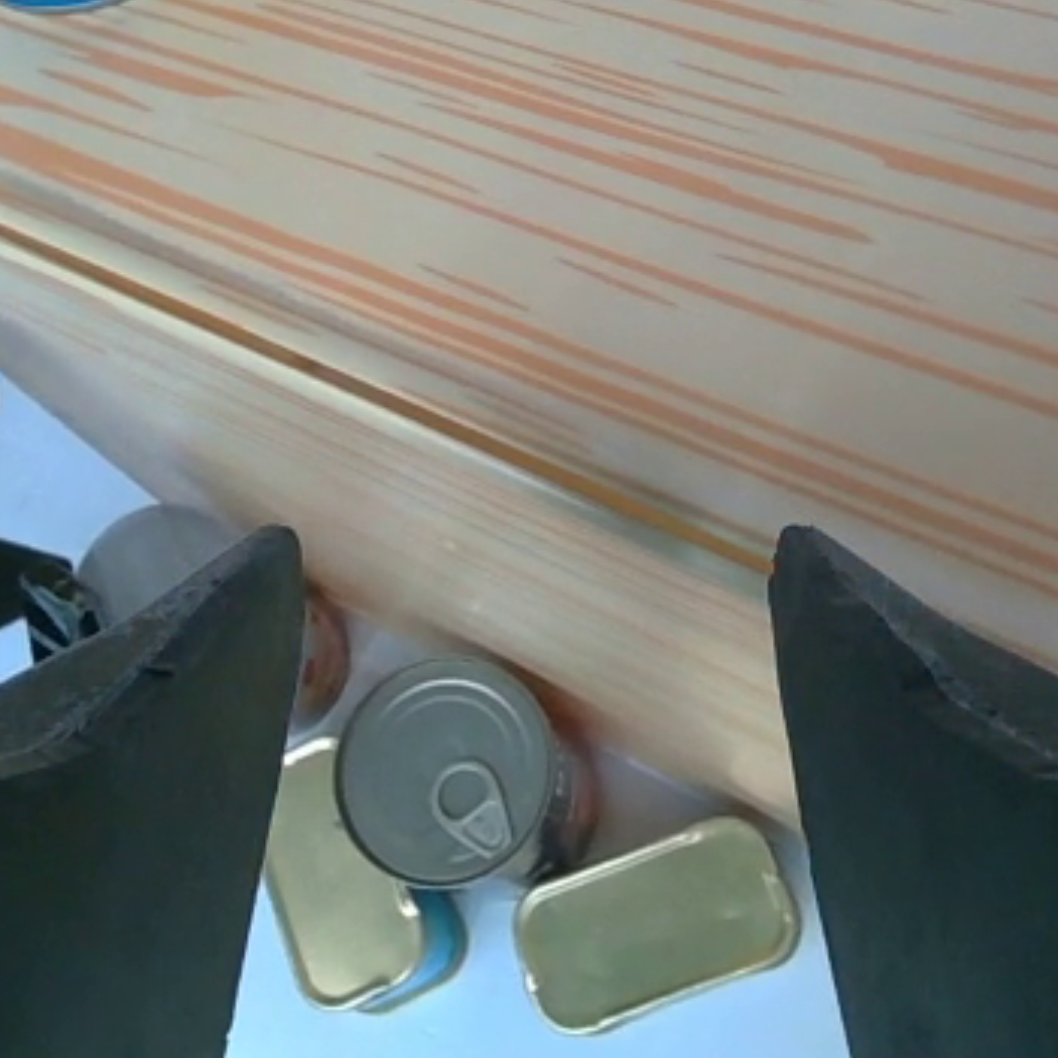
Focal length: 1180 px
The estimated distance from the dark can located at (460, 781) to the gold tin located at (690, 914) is 0.096 m.
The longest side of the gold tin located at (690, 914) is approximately 0.096 m.
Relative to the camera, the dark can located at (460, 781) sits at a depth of 0.386 m.
